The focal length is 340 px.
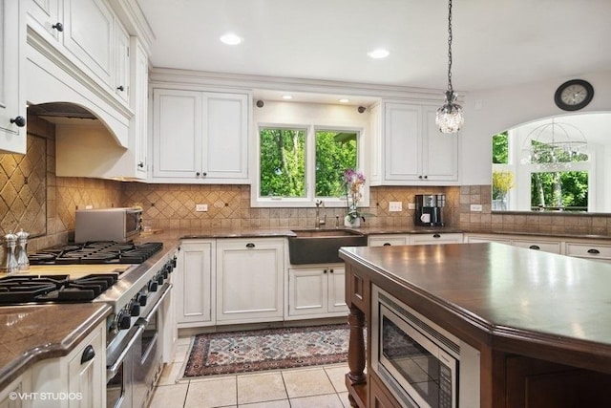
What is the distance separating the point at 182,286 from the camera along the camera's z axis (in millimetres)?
2963

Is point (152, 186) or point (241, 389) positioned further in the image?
point (152, 186)

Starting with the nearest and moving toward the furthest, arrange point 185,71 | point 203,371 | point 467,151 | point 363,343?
point 363,343 < point 203,371 < point 185,71 < point 467,151

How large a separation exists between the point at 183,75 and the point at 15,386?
304 centimetres

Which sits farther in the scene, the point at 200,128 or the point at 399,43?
the point at 200,128

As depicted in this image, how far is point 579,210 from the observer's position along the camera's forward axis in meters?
3.80

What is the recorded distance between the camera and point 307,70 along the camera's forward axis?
3252 mm

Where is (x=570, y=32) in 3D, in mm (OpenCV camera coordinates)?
(1987, -1281, 2541)

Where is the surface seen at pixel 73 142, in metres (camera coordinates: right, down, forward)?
(-1.49, -0.39, 2.18)

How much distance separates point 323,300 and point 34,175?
2419mm

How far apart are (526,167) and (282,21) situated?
3567 millimetres

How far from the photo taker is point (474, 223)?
13.0ft

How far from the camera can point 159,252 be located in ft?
6.84

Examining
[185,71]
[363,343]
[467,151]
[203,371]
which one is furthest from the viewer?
[467,151]

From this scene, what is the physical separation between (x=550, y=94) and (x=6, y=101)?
4.43 meters

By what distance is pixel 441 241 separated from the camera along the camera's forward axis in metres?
3.53

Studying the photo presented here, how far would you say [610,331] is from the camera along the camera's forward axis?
0.73 metres

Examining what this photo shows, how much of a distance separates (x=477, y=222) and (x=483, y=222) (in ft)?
0.20

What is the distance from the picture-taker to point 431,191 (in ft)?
13.9

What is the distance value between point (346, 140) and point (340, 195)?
2.20 ft

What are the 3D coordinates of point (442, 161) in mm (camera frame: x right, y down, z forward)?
(1574, -493, 3893)

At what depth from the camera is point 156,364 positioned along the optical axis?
202cm

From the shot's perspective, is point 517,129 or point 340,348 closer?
point 340,348
